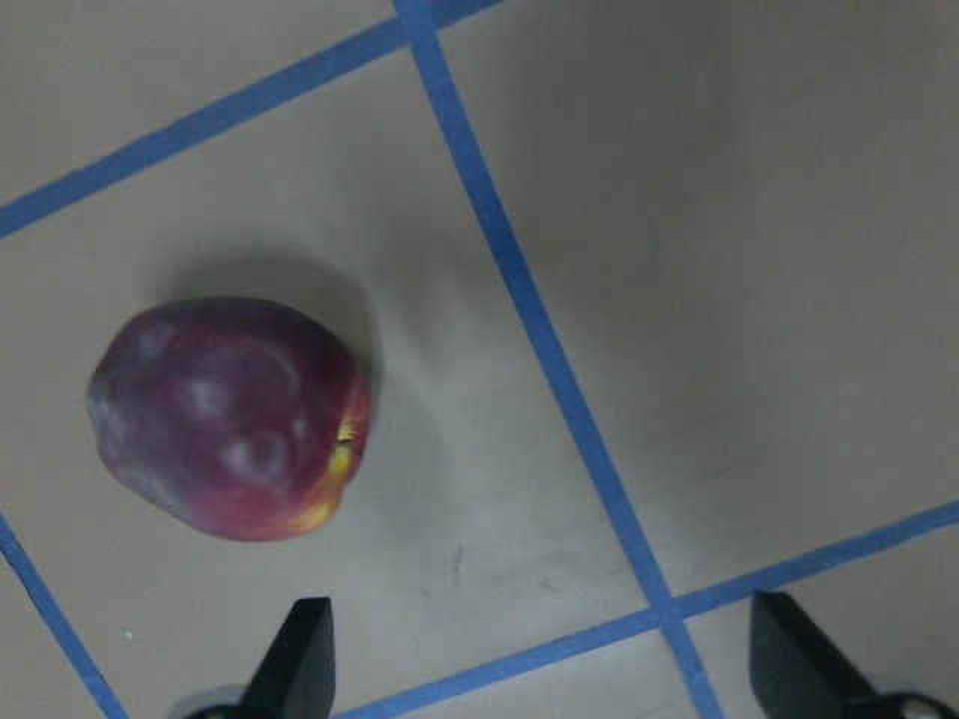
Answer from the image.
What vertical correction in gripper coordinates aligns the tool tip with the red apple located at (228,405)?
3.7 cm up.
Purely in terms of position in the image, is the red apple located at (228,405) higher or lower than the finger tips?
Higher.
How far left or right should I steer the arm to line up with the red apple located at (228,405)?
9.3 cm left.
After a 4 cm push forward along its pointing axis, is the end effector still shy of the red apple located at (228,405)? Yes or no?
Yes.
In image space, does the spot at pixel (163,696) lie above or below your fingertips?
Below.
